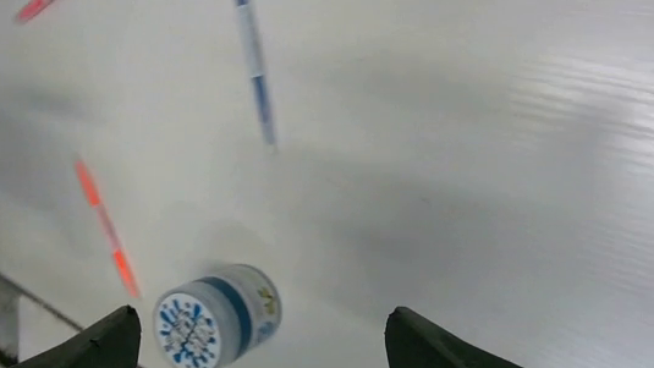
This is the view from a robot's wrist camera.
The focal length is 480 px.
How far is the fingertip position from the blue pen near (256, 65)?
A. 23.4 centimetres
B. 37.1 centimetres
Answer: A.
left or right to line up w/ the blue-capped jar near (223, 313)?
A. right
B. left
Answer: B.
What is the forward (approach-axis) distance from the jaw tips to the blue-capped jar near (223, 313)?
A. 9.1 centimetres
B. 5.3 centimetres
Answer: A.
